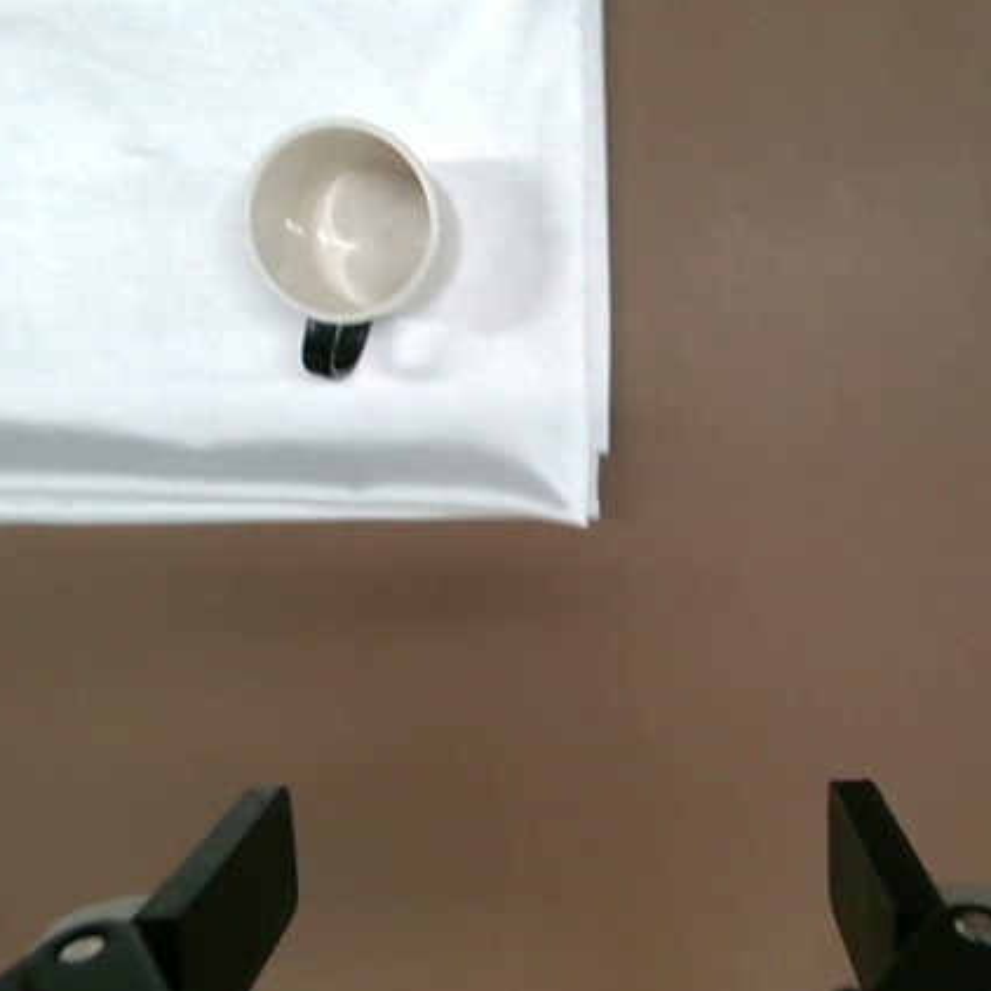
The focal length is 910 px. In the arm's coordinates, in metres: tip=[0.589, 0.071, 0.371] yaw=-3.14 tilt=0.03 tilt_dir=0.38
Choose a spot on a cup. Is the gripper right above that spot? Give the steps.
Cup: pixel (348, 214)
Going straight down, the gripper lands at: (619, 486)
Offset right in the image ≈ -0.151 m
Offset up in the image ≈ 0.157 m
Image right, in the arm's axes = (cos(yaw), sin(yaw)) = (cos(-3.14), sin(-3.14)) = (-1.000, -0.002)
Image up, in the arm's axes = (-sin(yaw), cos(yaw)) = (0.002, -1.000)
Move = offset right × image right + offset up × image up = -0.151 × (-1.000, -0.002) + 0.157 × (0.002, -1.000) = (0.151, -0.157) m
Goal = tip + move = (0.589, 0.071) + (0.151, -0.157) = (0.740, -0.086) m
Length of the move = √(0.151² + (-0.157)²) = 0.218 m
Lined up (within 0.02 m)? 0.218 ≥ 0.02, so no
